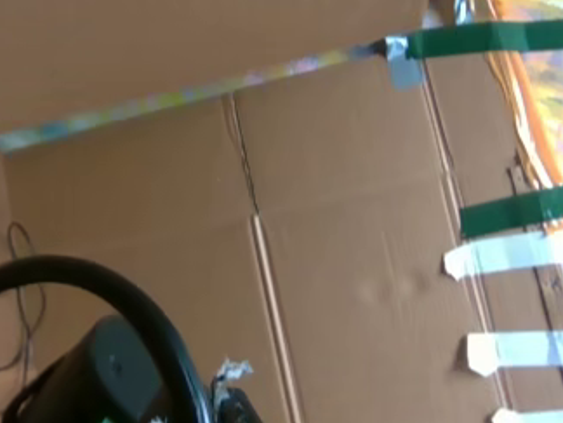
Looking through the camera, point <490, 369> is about 88.0 centimetres away.
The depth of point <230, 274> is 93.1 centimetres.
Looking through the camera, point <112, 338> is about 22.0 centimetres away.
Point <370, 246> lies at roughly 91.2 centimetres from the camera.
